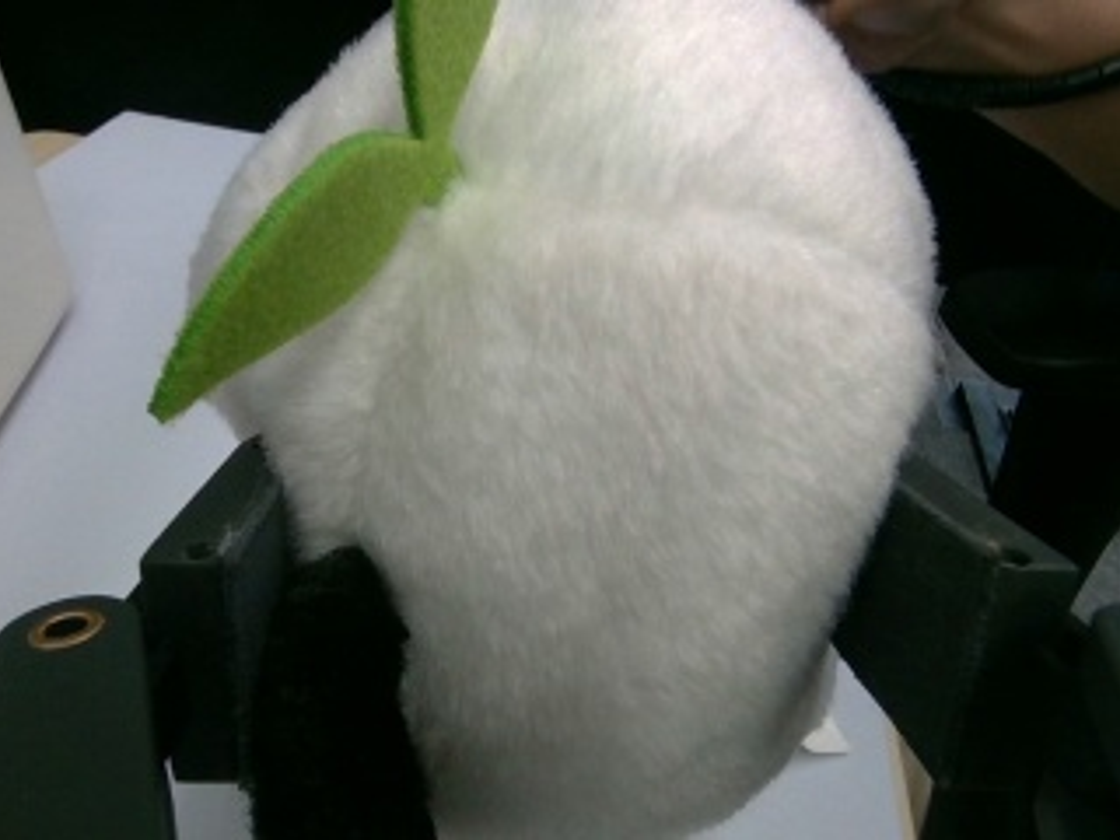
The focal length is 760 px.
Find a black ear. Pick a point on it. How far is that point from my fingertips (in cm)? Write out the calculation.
Where the fingertips would meet: at (562, 470), depth ≈ 11.4 cm
Black ear: at (334, 782), depth ≈ 7.2 cm
Forward = object depth - fingertip depth = 7.2 - 11.4 = -4.2 cm
Right of the fingertips ≈ -2.5 cm
Down from the fingertips ≈ 2.7 cm
Total distance = √(forward² + right² + down²) = √((-4.2)² + (-2.5)² + 2.7²) = 5.6 cm
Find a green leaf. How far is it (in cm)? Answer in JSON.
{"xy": [309, 257], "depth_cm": 6.4}
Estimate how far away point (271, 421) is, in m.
0.084
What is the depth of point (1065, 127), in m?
0.313
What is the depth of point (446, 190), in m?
0.076
